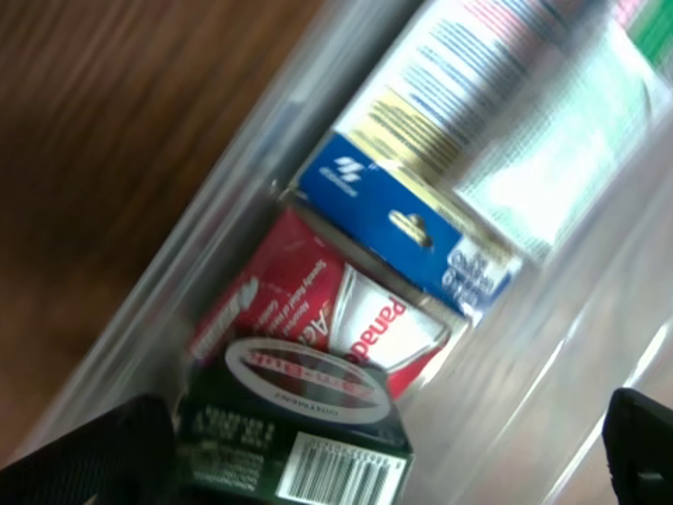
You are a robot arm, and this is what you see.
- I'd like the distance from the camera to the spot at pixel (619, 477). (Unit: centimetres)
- It's roughly 8.4 cm from the lens.
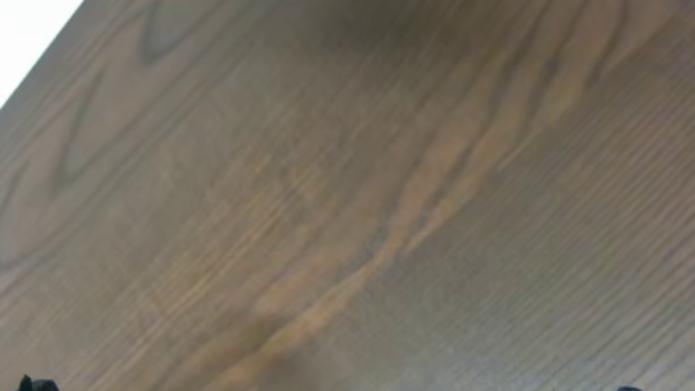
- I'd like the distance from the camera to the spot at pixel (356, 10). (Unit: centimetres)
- It's roughly 37.7 cm from the lens.
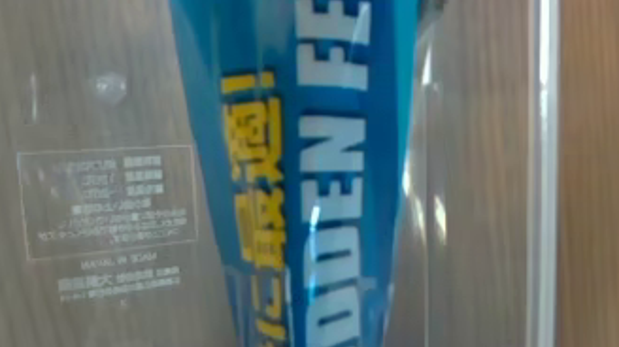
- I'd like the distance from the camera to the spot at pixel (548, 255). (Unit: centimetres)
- It's roughly 27.9 cm from the lens.
